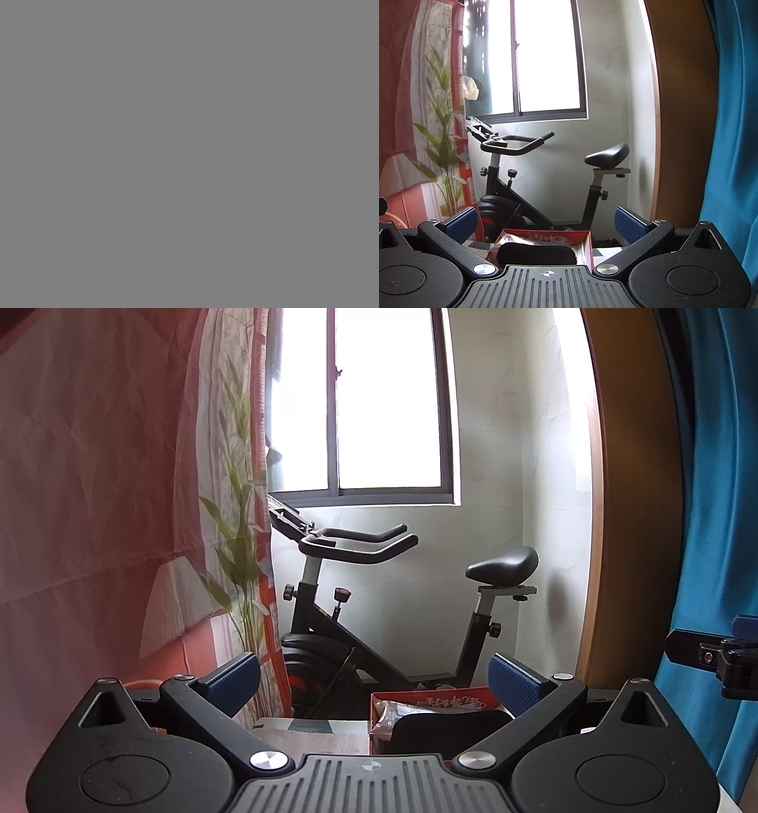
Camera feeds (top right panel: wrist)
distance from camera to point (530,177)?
144.1 cm
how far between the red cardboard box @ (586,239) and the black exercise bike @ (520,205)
58.4 cm
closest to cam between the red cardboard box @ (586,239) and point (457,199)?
the red cardboard box @ (586,239)
